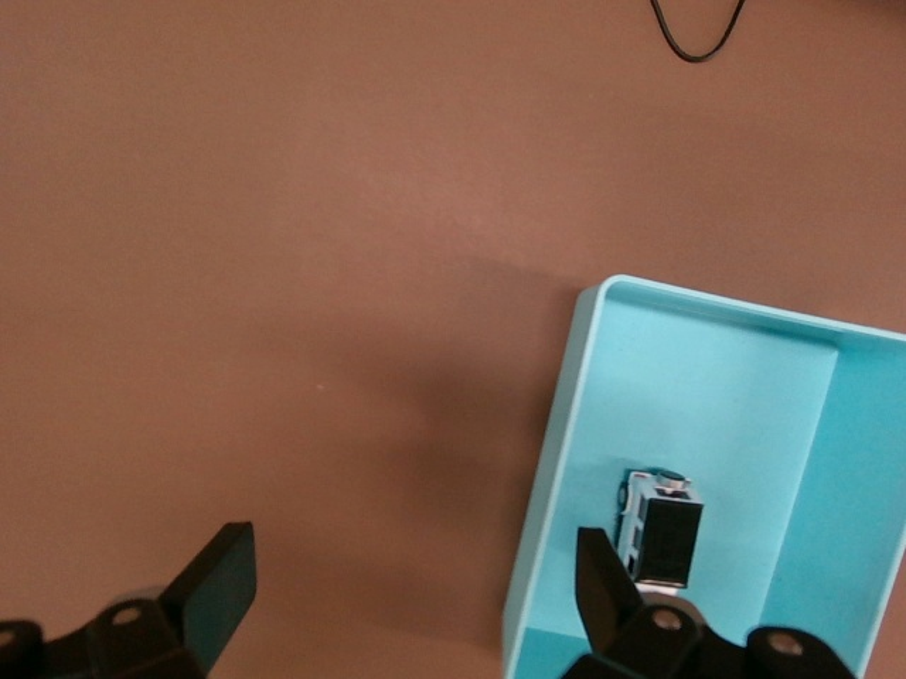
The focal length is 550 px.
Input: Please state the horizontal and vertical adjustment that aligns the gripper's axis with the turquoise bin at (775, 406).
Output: 28.1 centimetres to the right and 2.9 centimetres down
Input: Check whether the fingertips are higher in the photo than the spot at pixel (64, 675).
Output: Yes
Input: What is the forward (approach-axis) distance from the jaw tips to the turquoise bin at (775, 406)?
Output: Approximately 28.9 centimetres
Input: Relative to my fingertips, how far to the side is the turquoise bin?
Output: 28.1 centimetres to the right
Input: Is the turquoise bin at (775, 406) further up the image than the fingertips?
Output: Yes
